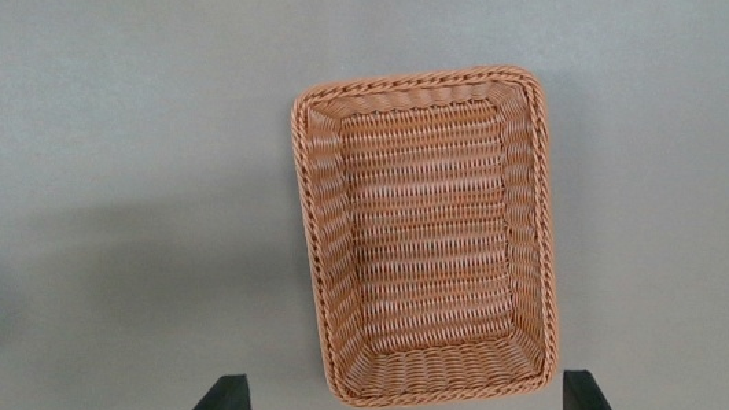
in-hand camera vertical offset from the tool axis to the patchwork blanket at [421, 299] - No patchwork blanket in this image.
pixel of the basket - [412, 81]
